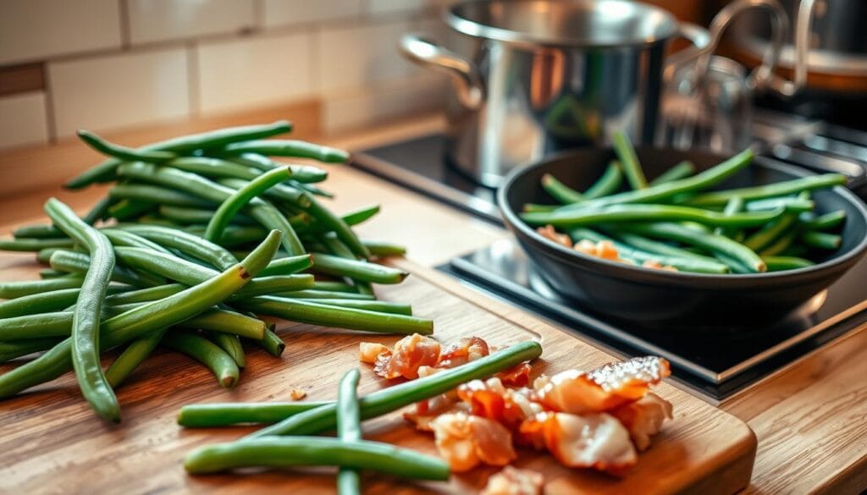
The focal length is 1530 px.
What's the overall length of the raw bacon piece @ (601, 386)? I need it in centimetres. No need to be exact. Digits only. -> 5
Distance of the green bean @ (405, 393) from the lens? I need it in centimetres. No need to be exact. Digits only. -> 56
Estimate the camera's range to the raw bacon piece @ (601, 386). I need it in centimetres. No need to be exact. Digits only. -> 56
